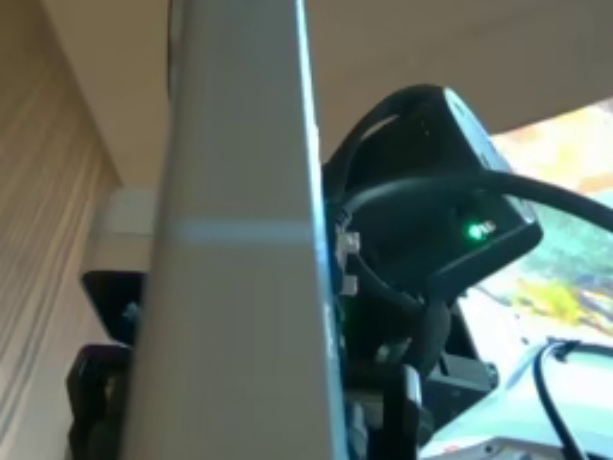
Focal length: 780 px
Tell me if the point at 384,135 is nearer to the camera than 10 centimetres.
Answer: no
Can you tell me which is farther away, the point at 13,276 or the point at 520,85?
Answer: The point at 520,85 is further away.
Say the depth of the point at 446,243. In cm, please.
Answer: The camera is 27.0 centimetres from the point at 446,243.
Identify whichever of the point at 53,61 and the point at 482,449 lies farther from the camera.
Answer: The more distant is the point at 53,61.
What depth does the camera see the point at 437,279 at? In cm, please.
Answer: It's 27.9 centimetres away.
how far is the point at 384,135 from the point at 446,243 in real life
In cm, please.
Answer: 4.3 centimetres
